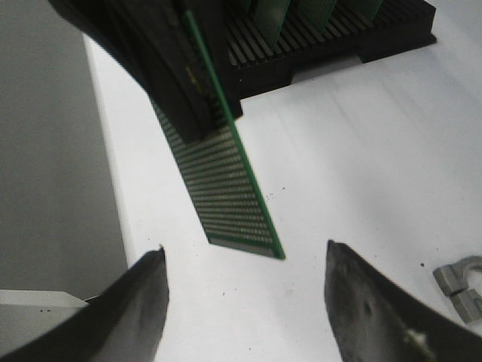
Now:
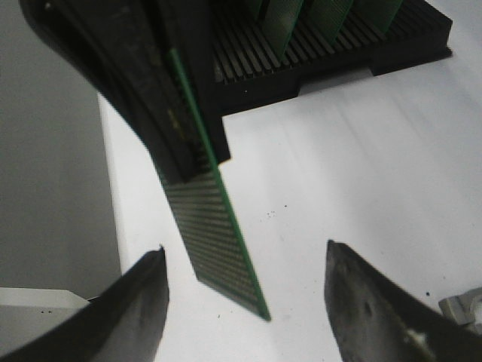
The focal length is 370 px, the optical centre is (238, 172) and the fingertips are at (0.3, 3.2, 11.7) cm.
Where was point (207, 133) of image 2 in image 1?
[222, 88]
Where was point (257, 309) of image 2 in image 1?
[271, 251]
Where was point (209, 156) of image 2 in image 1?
[225, 110]
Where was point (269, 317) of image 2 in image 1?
[283, 255]
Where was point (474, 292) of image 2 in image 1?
[466, 261]
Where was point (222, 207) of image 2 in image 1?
[238, 158]
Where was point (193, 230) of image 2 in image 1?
[207, 191]
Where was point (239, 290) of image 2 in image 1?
[254, 238]
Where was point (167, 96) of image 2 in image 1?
[185, 53]
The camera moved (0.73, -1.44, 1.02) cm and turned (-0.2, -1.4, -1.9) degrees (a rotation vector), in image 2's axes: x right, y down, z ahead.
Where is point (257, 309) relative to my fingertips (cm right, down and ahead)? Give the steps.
In image 1: (271, 251)
Lens distortion: small
Without the rotation = (271, 251) rotated by (0.2, 1.4, 1.9) degrees = (277, 251)
Disparity in y = 251 - 309 = -58 px
Pixels from centre = 251 - 172 = 79 px
Depth = (focal length * move down - pixels from centre * move ahead) / disparity = (370 * (-1.44) - 79 * 1.02) / (-58) = (-532.8 - 80.58) / (-58) = -613.38 / (-58) = 10.6 cm
Right of the camera = (x - centre x) * depth / focal length = (257 - 238) * 10.6 / 370 = 0.5 cm
Down from the camera = (y - centre y) * depth / focal length = (309 - 172) * 10.6 / 370 = 3.9 cm
From the fingertips = (right, down, depth) - fingertips = (0.5, 3.9, 10.6) - (0.3, 3.2, 11.7) = (0.2, 0.7, -1.1) cm
Between the fingers? yes
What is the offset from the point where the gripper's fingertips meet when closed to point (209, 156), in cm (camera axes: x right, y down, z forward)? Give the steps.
In image 1: (225, 110)
Lens distortion: small
Without the rotation = (225, 110) rotated by (0.2, 1.4, 1.9) degrees = (236, 108)
Disparity in y = 108 - 156 = -48 px
Pixels from centre = 108 - 172 = -64 px
Depth = (focal length * move down - pixels from centre * move ahead) / disparity = (370 * (-1.44) - (-64) * 1.02) / (-48) = (-532.8 - (-65.28)) / (-48) = -467.52 / (-48) = 9.7 cm
Right of the camera = (x - centre x) * depth / focal length = (209 - 238) * 9.7 / 370 = -0.8 cm
Down from the camera = (y - centre y) * depth / focal length = (156 - 172) * 9.7 / 370 = -0.4 cm
From the fingertips = (right, down, depth) - fingertips = (-0.8, -0.4, 9.7) - (0.3, 3.2, 11.7) = (-1.1, -3.6, -2.0) cm
Between the fingers? no
